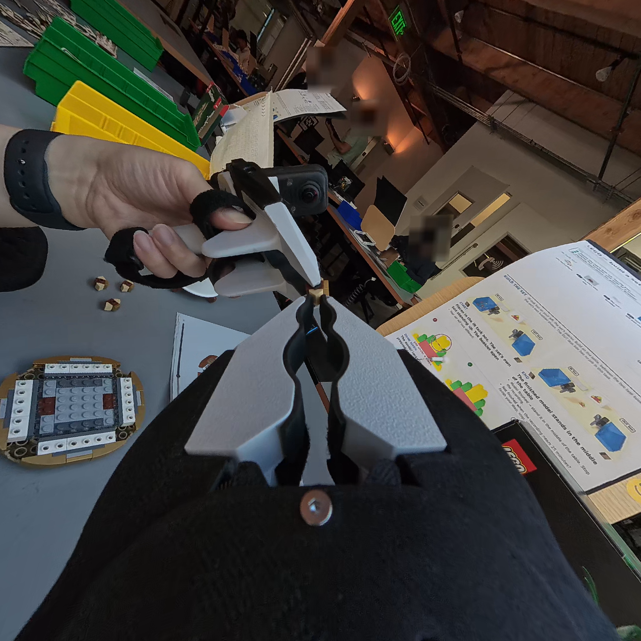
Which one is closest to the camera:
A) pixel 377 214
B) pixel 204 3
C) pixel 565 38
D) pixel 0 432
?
pixel 0 432

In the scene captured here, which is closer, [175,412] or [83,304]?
[175,412]

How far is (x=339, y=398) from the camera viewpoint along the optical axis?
0.077m

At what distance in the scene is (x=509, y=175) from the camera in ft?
13.467

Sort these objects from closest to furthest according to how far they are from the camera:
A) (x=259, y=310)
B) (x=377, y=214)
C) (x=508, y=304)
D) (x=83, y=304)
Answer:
1. (x=83, y=304)
2. (x=508, y=304)
3. (x=259, y=310)
4. (x=377, y=214)

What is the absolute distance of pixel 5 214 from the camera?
0.605 ft

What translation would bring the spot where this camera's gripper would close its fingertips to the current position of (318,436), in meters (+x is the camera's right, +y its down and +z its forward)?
(-0.001, 0.200, 0.279)

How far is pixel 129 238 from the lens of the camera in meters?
0.186

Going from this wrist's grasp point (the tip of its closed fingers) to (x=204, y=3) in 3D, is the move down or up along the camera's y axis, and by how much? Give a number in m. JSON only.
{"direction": "up", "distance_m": 5.044}

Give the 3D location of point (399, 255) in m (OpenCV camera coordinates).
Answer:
(0.653, -0.540, 2.224)

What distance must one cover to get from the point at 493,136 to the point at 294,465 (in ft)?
19.042

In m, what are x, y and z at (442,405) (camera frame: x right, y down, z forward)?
(0.034, 0.024, 0.075)

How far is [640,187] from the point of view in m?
3.158

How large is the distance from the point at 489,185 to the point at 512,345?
4964 mm

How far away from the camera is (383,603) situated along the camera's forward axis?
0.040 metres

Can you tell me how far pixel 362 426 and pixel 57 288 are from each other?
39.5 centimetres

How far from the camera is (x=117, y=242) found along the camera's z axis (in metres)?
0.187

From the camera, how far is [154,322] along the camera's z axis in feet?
1.188

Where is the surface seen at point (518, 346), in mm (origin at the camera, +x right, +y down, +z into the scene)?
(284, 37, 386)

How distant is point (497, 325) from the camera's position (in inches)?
16.00

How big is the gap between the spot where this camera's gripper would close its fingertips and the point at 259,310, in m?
0.411

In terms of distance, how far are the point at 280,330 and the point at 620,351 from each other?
47.1 cm

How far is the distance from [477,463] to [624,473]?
41.4 cm

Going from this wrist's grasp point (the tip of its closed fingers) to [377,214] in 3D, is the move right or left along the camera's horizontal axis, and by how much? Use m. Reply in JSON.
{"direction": "right", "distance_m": 0.456}

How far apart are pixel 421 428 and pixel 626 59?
4693mm

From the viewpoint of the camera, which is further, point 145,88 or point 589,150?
point 589,150
